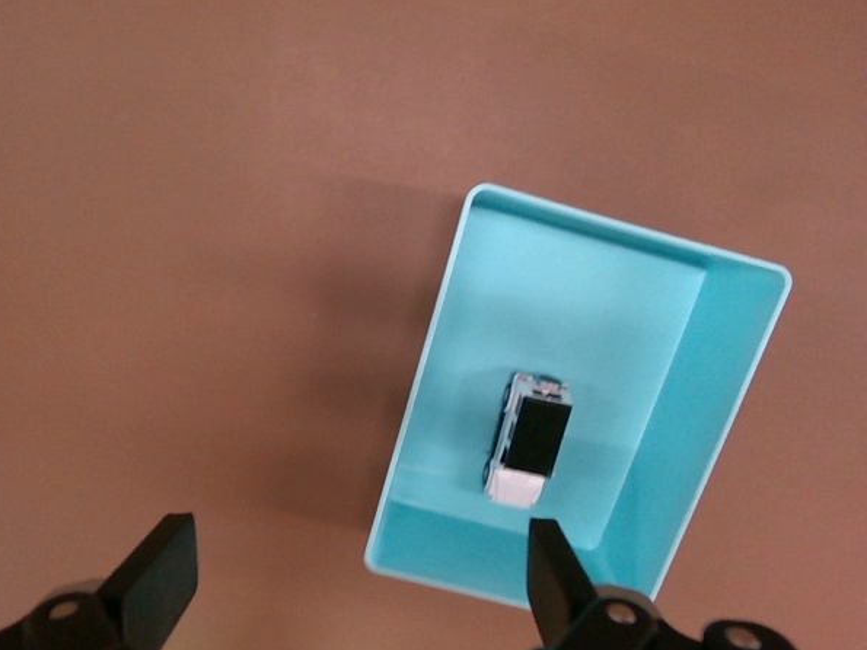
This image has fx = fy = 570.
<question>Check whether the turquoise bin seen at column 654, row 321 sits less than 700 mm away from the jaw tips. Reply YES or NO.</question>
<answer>YES.</answer>
